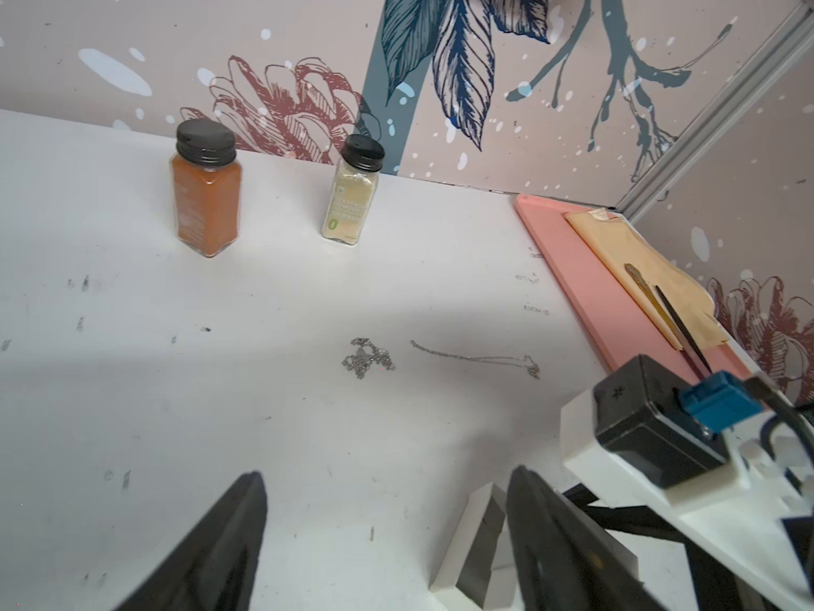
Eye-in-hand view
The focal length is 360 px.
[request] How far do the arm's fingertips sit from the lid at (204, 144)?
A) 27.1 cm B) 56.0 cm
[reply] A) 27.1 cm
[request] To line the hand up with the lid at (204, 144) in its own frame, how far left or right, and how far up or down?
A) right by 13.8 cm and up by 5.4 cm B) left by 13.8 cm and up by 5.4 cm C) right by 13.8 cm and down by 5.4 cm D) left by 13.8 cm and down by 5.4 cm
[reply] B) left by 13.8 cm and up by 5.4 cm
